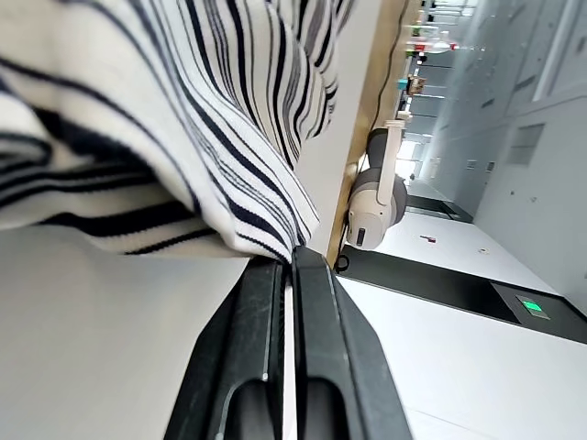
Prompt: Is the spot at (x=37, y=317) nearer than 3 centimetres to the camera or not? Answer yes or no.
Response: no

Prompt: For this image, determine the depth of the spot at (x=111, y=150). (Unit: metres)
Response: 0.07

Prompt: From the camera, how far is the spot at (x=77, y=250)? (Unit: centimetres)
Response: 7

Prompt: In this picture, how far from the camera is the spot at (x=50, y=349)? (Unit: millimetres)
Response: 75

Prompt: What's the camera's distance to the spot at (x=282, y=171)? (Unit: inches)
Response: 4

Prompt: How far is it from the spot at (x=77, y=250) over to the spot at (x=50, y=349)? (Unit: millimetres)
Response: 28

